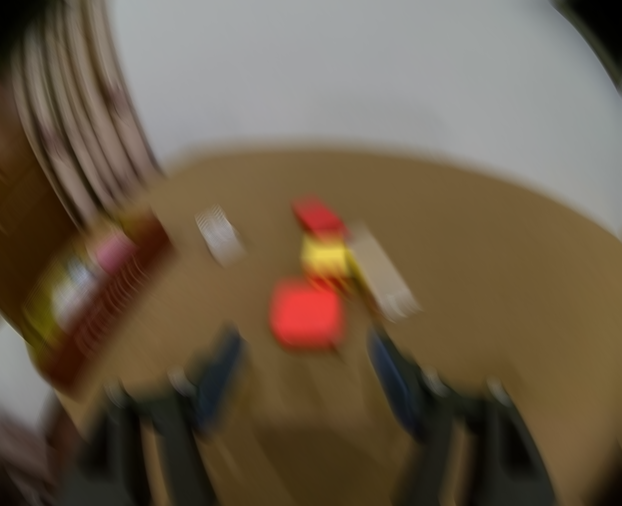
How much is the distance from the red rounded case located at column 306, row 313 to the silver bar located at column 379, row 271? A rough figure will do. About 6 cm, straight-line.
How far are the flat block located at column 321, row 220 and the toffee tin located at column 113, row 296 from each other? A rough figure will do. Close to 23 cm.
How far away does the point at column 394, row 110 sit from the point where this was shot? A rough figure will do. About 34 cm from the camera.
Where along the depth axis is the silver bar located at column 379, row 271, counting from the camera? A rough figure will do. That's 17 cm.
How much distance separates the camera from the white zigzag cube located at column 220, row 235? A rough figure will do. 22 cm or so.
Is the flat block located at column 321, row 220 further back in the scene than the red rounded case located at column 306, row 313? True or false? True
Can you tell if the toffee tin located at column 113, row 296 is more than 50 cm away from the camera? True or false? False
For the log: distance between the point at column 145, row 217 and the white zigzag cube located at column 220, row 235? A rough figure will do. Somewhere around 12 cm.
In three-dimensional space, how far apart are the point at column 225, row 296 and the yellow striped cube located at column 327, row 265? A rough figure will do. They're about 9 cm apart.
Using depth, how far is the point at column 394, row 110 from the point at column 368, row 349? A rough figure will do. About 40 cm, straight-line.
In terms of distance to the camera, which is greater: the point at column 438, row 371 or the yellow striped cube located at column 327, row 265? The yellow striped cube located at column 327, row 265 is farther.
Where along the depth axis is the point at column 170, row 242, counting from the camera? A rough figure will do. About 25 cm.
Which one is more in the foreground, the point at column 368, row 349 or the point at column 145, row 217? Looks like the point at column 368, row 349.
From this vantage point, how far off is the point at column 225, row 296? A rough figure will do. Maybe 19 cm.
